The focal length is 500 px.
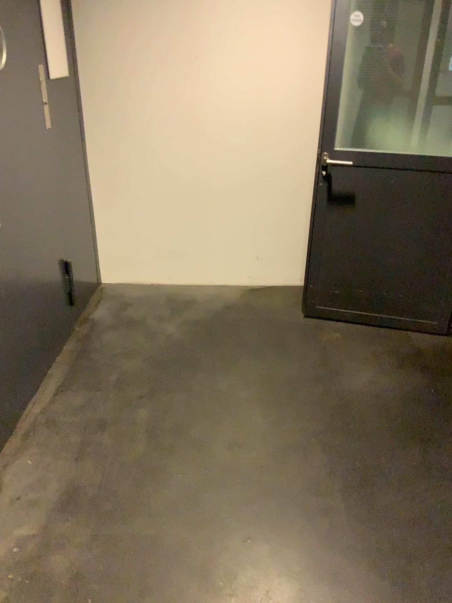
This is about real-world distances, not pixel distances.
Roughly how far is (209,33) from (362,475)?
99.2 inches

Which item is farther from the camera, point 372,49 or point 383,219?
point 383,219

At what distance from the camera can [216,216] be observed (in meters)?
3.43

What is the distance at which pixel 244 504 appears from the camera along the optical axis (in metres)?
1.89

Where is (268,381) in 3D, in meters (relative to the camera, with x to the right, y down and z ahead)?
(0.22, 0.45, 2.59)

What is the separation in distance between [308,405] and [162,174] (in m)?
1.79

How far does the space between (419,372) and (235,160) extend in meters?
1.71

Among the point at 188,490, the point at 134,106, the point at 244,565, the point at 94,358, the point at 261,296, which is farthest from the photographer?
the point at 261,296

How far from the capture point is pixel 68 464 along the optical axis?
2057mm

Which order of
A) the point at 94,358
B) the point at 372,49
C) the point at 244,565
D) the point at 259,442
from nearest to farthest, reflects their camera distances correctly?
the point at 244,565
the point at 259,442
the point at 372,49
the point at 94,358

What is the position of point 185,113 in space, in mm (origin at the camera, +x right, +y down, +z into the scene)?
(-244, -1134, 3129)

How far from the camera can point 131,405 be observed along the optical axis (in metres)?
2.41

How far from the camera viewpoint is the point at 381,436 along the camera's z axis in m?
2.21

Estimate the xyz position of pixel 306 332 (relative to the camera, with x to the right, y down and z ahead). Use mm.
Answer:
(490, 225, 3031)

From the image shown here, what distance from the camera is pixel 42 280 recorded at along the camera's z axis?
251 centimetres

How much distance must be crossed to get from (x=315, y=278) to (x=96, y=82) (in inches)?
70.7

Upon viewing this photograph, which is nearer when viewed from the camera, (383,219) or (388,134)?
(388,134)

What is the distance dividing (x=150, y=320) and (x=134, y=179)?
0.95 meters

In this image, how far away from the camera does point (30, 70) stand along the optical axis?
2330 millimetres

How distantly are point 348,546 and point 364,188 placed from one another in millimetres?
1824

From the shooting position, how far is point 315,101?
3.09m

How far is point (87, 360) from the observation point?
275 cm

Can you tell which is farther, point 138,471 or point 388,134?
point 388,134
